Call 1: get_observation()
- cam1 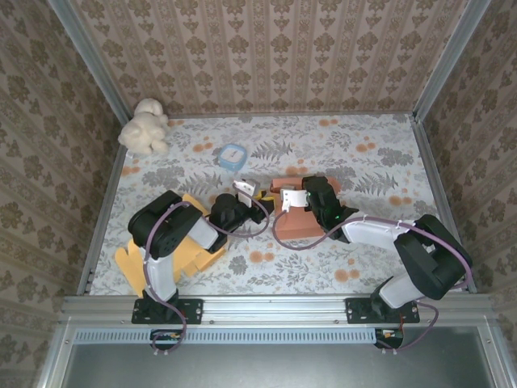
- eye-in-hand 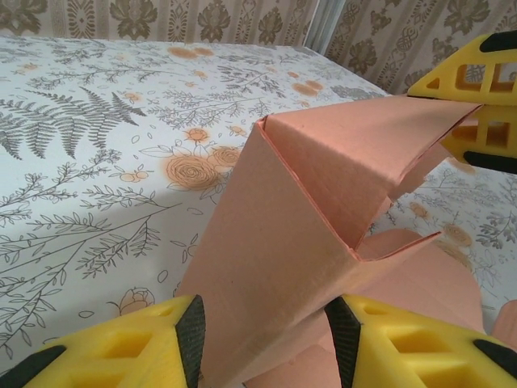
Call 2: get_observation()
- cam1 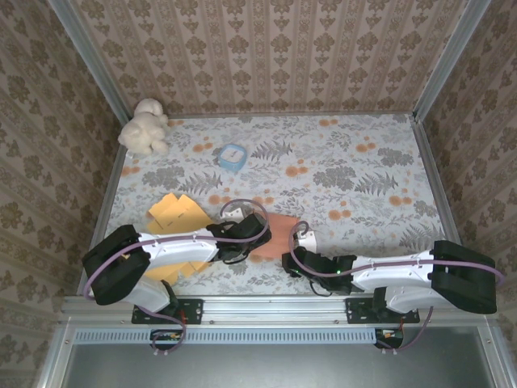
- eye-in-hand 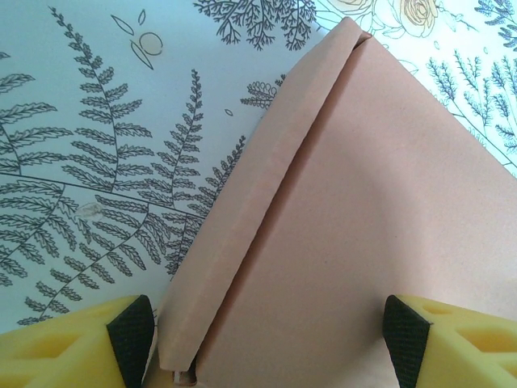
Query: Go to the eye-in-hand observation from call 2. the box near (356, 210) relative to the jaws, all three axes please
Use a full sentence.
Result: Relative to the gripper's fingertips, the box near (356, 210) is positioned 2.5 centimetres right, 2.9 centimetres up and 0.8 centimetres forward.
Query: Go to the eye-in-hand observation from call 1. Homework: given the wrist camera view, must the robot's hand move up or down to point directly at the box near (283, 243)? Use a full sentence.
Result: Per the wrist feed, pointing the jaws at the box near (283, 243) needs a move up.
